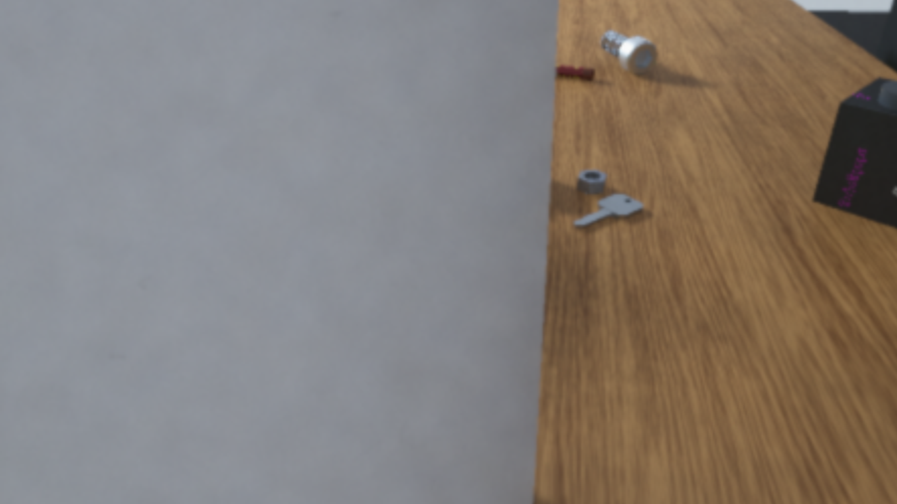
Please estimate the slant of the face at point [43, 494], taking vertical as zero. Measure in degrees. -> 0°
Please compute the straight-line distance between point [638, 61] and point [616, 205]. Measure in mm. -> 266 mm
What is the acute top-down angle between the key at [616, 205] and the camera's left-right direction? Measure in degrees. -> 34°
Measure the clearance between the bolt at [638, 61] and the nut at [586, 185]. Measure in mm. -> 217 mm
